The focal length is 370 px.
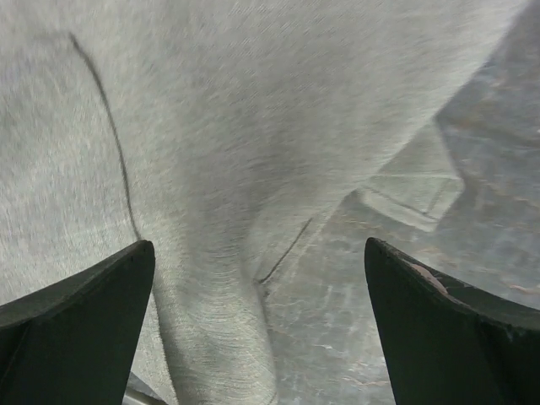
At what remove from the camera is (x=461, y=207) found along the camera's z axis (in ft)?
0.775

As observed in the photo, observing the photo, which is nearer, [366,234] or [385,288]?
[385,288]

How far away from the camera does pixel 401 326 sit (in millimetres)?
111

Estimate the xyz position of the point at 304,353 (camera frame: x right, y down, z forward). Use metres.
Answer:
(0.024, 0.105, 0.253)

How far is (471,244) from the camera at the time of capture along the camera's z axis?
24.3 centimetres

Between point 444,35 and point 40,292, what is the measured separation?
0.669ft

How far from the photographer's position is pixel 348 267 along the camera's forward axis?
240 mm

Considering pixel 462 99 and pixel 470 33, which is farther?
pixel 462 99

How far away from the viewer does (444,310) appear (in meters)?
0.085

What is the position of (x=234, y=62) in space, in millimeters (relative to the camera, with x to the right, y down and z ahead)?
(-20, -78, 204)

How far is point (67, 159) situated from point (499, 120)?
0.259 metres

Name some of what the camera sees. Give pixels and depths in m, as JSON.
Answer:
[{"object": "napkin", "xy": [195, 126], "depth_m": 0.210}]

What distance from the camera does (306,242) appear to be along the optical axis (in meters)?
0.233

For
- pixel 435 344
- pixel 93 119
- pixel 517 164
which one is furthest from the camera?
pixel 517 164

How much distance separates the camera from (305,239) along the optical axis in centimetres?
23.2

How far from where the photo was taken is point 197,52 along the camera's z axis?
20.0 cm

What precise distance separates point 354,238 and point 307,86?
99 mm

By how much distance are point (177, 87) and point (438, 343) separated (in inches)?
7.01
